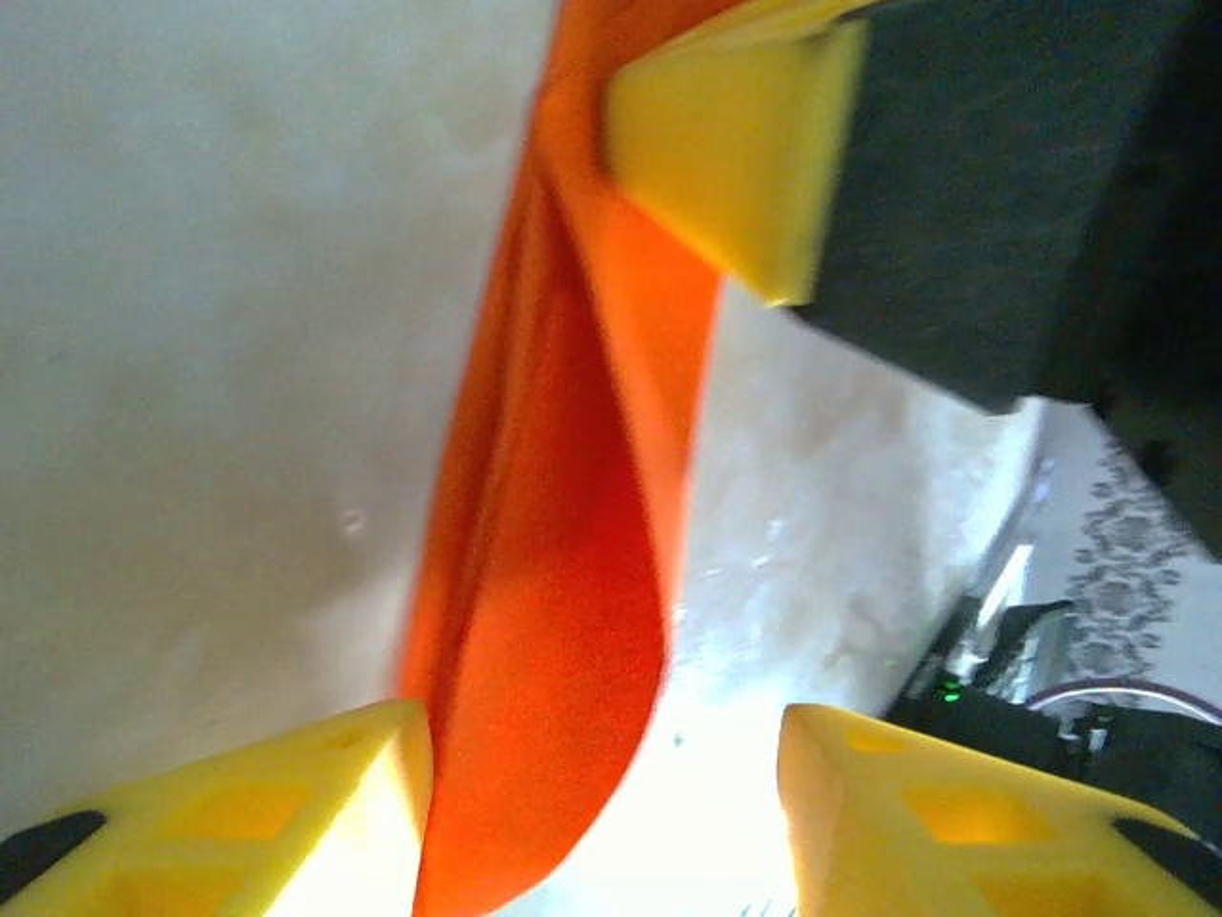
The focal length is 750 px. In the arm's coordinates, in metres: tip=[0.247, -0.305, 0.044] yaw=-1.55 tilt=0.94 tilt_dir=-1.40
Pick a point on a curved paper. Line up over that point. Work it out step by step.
Curved paper: at (575, 631)
Going straight down, the gripper lands at: (448, 659)
Offset right in the image ≈ 0.023 m
Offset up in the image ≈ -0.003 m
Image right, in the arm's axes = (cos(yaw), sin(yaw)) = (cos(-1.55), sin(-1.55)) = (0.021, -1.000)
Image up, in the arm's axes = (-sin(yaw), cos(yaw)) = (1.000, 0.021)
Move = offset right * image right + offset up * image up = 0.023 * (0.021, -1.000) + (-0.003) * (1.000, 0.021) = (-0.003, -0.023) m
Goal = tip + move = (0.247, -0.305) + (-0.003, -0.023) = (0.244, -0.328) m
Distance to move = sqrt((-0.003)^2 + (-0.023)^2) = 0.023 m
Already lined up (within 0.02 m)? 0.023 >= 0.02, so no
